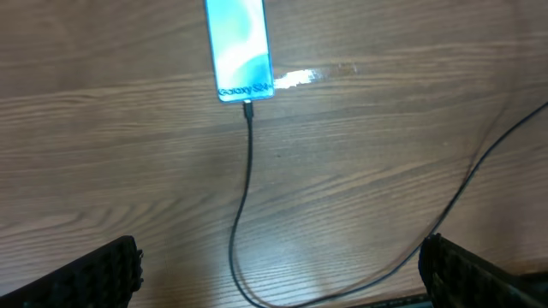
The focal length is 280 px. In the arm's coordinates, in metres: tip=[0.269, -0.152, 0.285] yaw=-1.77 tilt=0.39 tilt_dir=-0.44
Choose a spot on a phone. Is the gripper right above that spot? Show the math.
Phone: pixel (236, 18)
Going straight down, the gripper lands at: (252, 163)
Gap right in the image ~ -0.022 m
Gap up in the image ~ 0.189 m
Image right, in the arm's axes = (cos(yaw), sin(yaw)) = (cos(-1.77), sin(-1.77)) = (-0.198, -0.980)
Image up, in the arm's axes = (-sin(yaw), cos(yaw)) = (0.980, -0.198)
Move = gap right * image right + gap up * image up = -0.022 * (-0.198, -0.980) + 0.189 * (0.980, -0.198) = (0.190, -0.016) m
Target = tip + move = (0.269, -0.152) + (0.190, -0.016) = (0.459, -0.168) m
Length of the move = sqrt(0.190**2 + (-0.016)**2) = 0.191 m
Lined up (within 0.02 m)? 0.191 >= 0.02, so no
